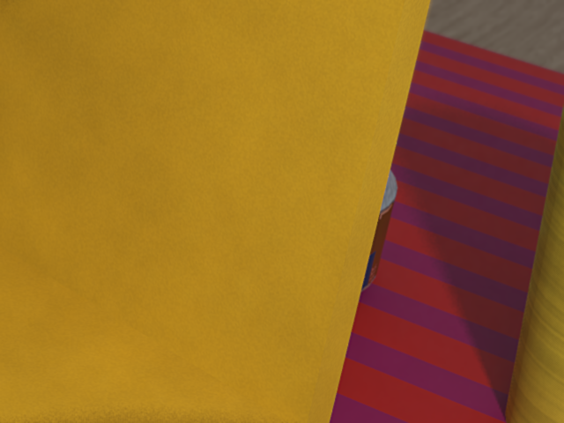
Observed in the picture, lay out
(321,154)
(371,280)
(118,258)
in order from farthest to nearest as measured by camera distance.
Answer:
1. (371,280)
2. (118,258)
3. (321,154)

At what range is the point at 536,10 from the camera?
14.316 feet

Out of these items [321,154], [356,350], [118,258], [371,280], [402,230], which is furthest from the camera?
[402,230]

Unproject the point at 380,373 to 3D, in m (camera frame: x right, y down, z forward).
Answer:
(0.027, 0.044, 0.362)

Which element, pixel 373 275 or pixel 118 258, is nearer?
pixel 118 258

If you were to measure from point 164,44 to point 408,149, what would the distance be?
223 millimetres

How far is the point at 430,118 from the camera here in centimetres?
55.6

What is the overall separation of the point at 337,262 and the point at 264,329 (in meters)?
0.029

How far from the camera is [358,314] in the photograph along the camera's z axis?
0.390 m

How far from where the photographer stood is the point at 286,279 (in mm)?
304

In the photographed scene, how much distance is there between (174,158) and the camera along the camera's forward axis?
31.7 cm

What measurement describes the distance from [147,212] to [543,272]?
0.098 metres

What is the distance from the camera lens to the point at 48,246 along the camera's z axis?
0.352 metres

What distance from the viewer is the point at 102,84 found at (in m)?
0.326

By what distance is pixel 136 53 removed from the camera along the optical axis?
1.038 ft

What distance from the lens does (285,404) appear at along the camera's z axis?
0.313 meters

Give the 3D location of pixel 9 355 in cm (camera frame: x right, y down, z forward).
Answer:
(-6.5, 3.4, 31.7)

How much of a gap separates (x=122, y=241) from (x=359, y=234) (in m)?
0.071

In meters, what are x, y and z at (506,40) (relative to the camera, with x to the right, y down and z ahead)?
(0.670, -0.512, 3.971)

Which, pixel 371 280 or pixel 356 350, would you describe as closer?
pixel 356 350

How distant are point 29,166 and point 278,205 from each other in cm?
8.3

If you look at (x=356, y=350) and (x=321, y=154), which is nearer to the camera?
(x=321, y=154)

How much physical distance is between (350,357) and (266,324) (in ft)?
0.203
